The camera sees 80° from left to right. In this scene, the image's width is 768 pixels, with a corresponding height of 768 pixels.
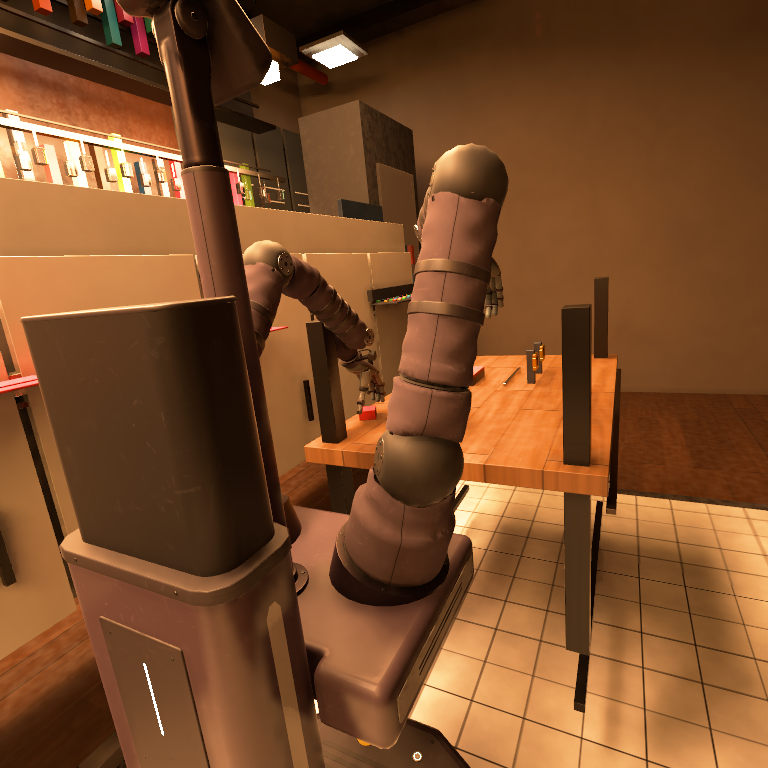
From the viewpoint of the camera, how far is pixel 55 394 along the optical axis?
0.45 metres

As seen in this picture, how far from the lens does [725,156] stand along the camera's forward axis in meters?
3.50

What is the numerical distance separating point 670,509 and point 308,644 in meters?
2.27

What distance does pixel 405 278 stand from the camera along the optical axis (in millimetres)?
2847

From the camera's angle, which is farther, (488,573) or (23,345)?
(488,573)

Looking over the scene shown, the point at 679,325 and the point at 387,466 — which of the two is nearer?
the point at 387,466

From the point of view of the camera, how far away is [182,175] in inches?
20.26

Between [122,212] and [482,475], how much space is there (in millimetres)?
1209

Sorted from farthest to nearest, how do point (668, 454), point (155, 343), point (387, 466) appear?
1. point (668, 454)
2. point (387, 466)
3. point (155, 343)

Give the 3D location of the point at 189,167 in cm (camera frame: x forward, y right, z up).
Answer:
(50.4, -21.3, 23.8)

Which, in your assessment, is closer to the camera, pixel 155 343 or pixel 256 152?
pixel 155 343

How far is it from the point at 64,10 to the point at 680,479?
4.51 meters

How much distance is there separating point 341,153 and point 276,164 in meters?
1.59

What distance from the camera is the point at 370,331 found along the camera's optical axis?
118.4 cm

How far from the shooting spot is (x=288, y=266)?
88.8 centimetres

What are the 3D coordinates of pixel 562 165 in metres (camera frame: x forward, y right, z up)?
(3.997, 1.552, 1.899)

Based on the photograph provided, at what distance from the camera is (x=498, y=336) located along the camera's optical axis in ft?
15.16

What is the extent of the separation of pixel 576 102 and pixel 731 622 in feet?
12.87

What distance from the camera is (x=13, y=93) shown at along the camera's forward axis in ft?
8.40

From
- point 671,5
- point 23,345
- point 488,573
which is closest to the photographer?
point 23,345

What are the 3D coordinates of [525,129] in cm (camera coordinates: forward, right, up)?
(405.5, 124.8, 224.5)

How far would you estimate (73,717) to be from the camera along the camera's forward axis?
1455mm

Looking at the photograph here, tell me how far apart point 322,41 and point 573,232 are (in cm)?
260.7
